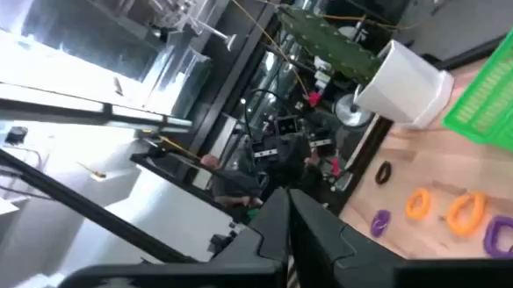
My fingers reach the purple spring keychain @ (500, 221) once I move 23 centimetres right, 11 centimetres down and 15 centimetres forward.
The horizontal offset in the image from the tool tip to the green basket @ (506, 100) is 30 centimetres right.
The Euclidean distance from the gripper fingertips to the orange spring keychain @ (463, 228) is 32 centimetres.
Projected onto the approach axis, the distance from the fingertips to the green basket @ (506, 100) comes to 27 centimetres.
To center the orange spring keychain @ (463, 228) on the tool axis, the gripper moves 22 centimetres right and 14 centimetres down.
